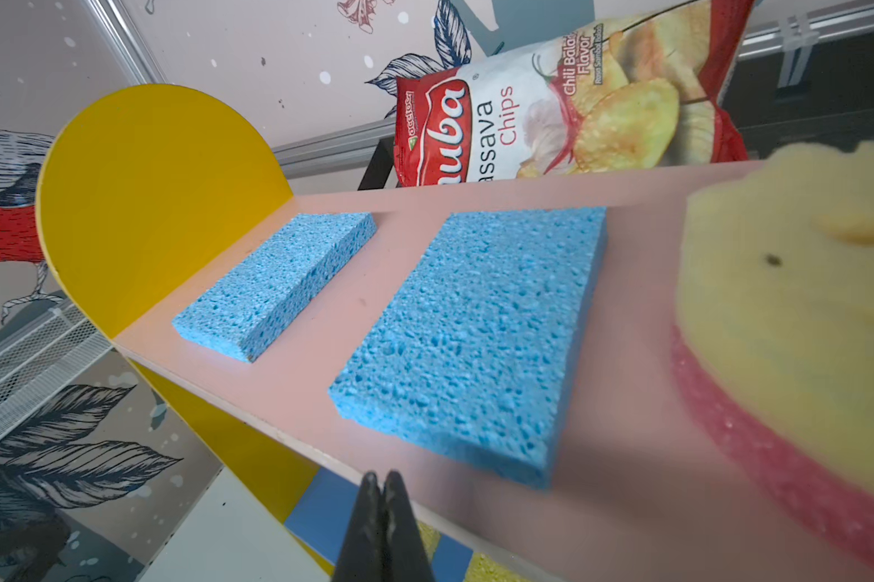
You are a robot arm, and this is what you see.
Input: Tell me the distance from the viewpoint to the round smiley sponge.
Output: 2.8 inches
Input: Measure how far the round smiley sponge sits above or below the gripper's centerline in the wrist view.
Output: 1.7 inches up
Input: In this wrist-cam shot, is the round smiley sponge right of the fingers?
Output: yes
